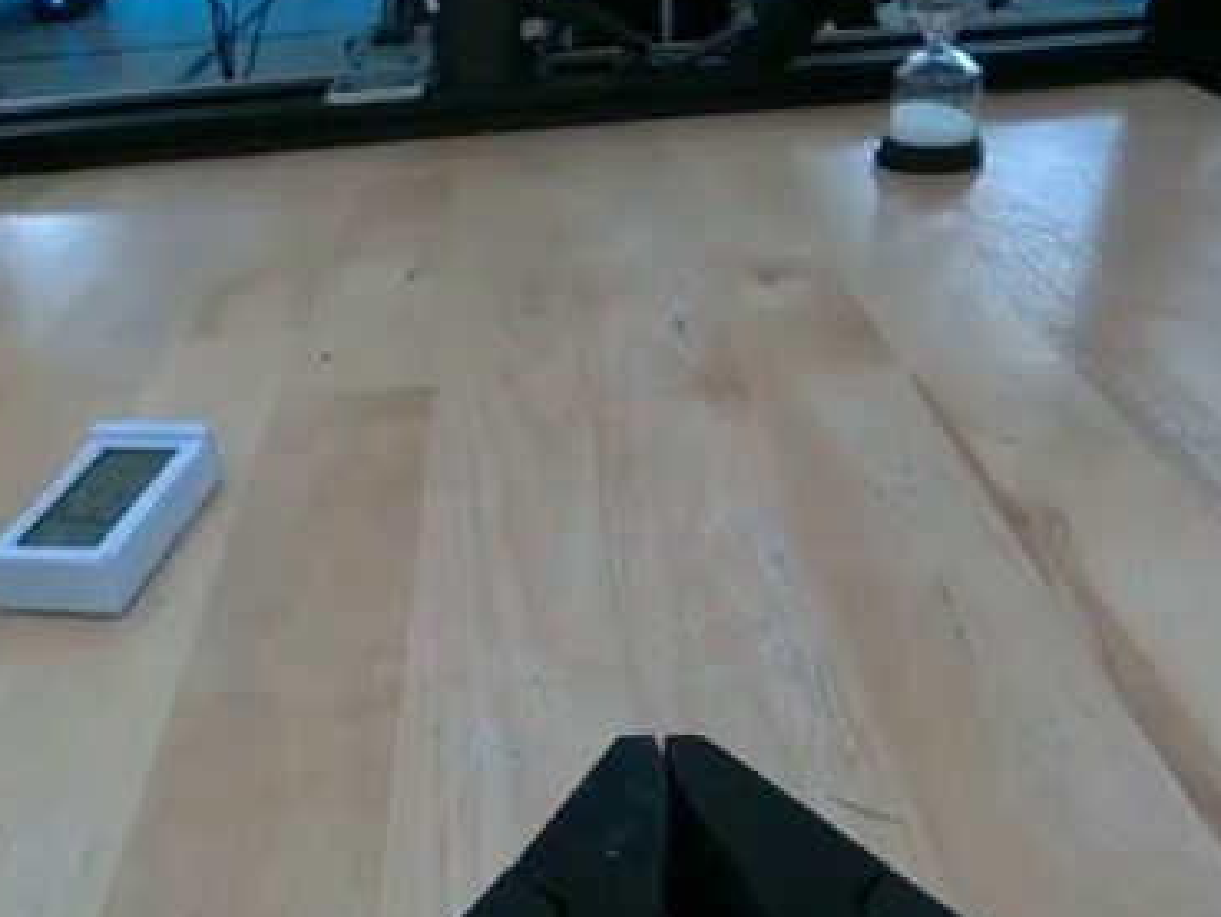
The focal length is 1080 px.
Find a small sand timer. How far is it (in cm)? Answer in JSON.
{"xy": [931, 137], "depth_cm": 45.0}
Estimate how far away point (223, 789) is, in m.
0.203
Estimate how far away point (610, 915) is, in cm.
6.8
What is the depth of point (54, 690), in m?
0.229
